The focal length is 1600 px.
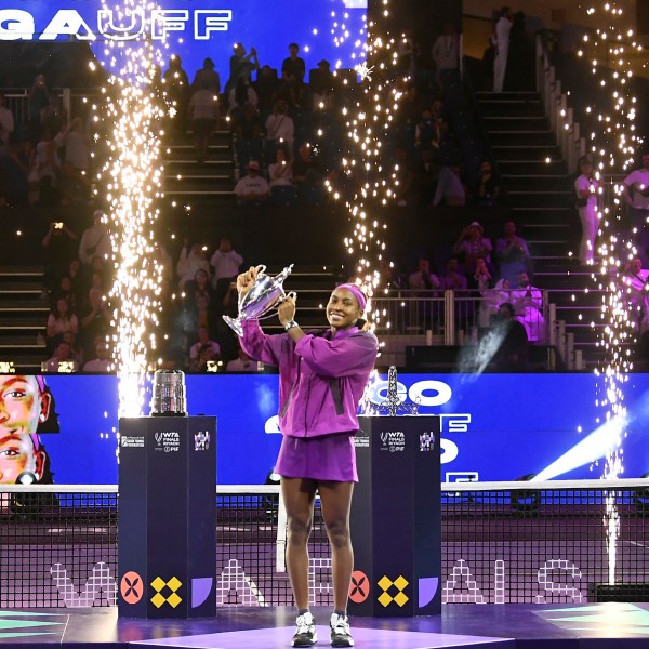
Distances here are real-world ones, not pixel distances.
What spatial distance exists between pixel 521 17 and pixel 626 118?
2.28m

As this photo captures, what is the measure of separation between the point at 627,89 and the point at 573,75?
112 cm

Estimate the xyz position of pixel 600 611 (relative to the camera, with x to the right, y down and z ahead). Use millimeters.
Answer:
(1594, 1657, 9258)

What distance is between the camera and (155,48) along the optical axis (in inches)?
924

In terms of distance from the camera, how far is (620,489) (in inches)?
432

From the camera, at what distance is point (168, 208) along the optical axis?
21.1 meters

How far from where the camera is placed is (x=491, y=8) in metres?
26.6

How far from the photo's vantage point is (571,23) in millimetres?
25641

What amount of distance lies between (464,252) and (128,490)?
1134 centimetres

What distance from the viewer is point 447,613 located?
358 inches

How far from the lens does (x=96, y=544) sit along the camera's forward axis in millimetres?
13969

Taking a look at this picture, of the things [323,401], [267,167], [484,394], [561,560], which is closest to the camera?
[323,401]

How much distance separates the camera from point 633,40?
84.3 ft

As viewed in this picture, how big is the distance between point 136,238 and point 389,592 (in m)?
12.2

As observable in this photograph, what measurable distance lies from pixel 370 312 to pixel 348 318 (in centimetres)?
992

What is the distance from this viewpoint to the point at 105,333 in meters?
18.9

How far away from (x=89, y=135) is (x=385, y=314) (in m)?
5.80

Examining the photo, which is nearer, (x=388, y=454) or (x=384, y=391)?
(x=388, y=454)

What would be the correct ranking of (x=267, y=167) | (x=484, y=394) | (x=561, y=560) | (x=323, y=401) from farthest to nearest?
(x=267, y=167) → (x=484, y=394) → (x=561, y=560) → (x=323, y=401)

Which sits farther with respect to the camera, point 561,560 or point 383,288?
point 383,288

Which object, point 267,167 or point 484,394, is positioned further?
point 267,167

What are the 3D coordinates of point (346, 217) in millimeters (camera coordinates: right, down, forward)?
(291, -1400, 21094)

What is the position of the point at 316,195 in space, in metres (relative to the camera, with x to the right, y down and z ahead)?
(-0.11, -1.72, 21.34)
